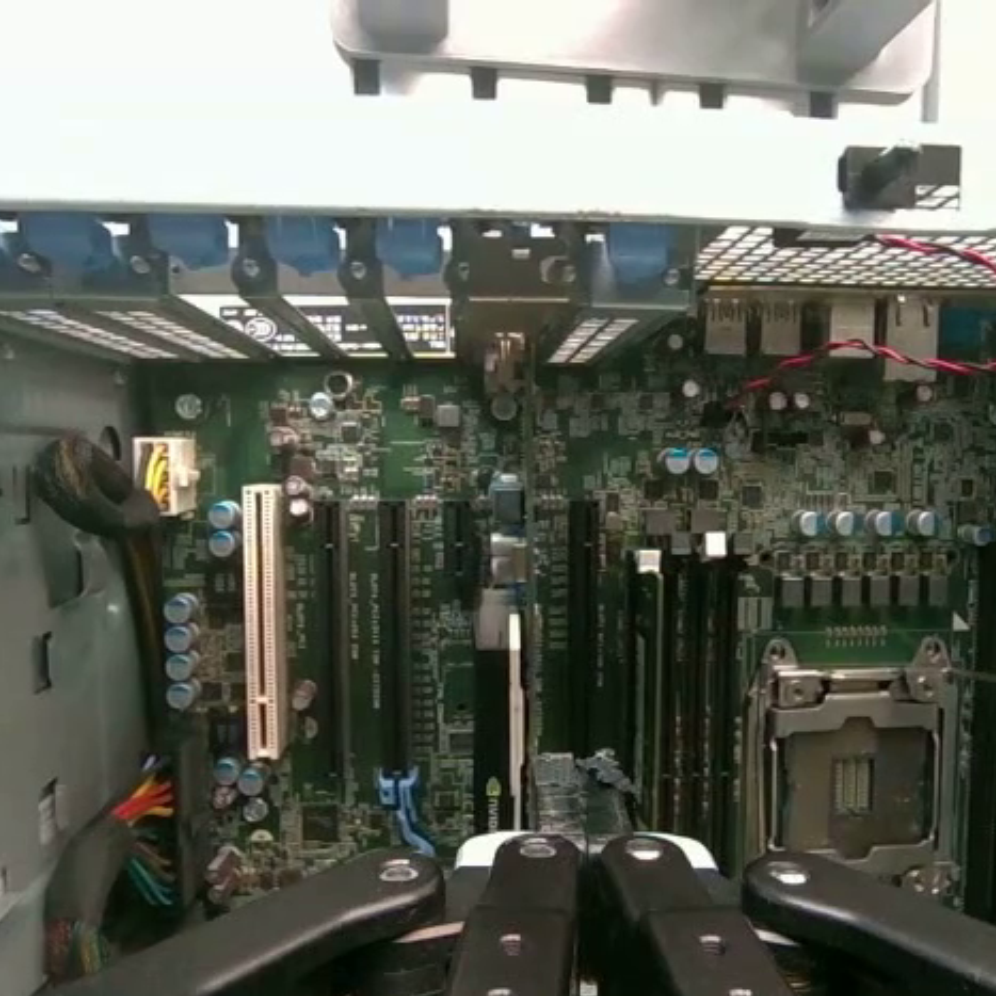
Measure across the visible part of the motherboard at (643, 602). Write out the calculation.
True size ≈ 27.1 cm
Edge pixels: (167, 602), (977, 602)
Apparent size = 977 - 167 = 810 px
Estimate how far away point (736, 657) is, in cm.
28.3
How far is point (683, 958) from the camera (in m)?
0.08
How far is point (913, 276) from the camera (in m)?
0.23
